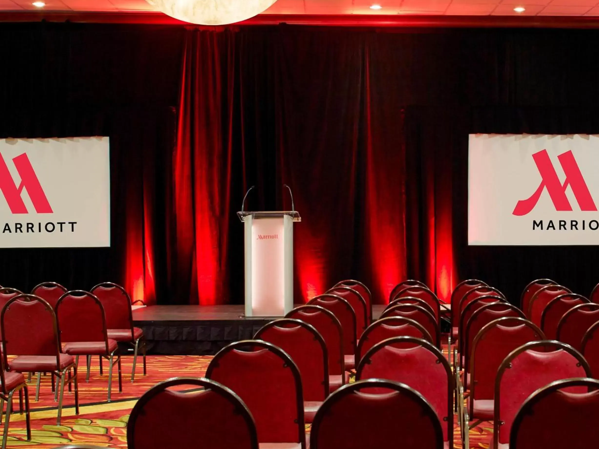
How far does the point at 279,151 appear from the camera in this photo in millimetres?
11912

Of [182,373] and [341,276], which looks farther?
[341,276]

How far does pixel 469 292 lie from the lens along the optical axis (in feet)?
23.7

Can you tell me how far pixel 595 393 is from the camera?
276 centimetres

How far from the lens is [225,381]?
3571 millimetres

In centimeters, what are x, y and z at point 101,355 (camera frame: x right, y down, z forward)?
(-190, 126, 684)

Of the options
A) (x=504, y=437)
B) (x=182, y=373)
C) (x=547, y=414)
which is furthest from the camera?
(x=182, y=373)

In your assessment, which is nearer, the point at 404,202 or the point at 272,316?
the point at 272,316

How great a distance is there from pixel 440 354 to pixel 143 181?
30.1ft

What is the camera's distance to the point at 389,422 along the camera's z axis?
8.93ft

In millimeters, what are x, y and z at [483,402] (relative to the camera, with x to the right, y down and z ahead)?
(1150, 1115, 4488)

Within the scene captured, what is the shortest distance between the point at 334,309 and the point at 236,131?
21.5 ft

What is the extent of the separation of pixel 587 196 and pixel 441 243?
2.51m

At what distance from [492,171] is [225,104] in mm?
4618

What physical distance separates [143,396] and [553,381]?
6.81ft

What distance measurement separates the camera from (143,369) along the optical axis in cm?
844

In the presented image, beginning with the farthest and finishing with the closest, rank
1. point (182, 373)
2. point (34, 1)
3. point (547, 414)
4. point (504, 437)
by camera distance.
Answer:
point (34, 1), point (182, 373), point (504, 437), point (547, 414)

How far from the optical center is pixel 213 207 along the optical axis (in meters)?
11.9

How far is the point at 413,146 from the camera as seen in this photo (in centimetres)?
1210

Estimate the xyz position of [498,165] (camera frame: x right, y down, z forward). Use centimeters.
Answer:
(333, -99, 1203)

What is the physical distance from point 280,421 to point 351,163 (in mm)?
8708

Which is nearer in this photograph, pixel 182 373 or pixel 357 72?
pixel 182 373

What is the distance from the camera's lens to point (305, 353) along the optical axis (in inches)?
169
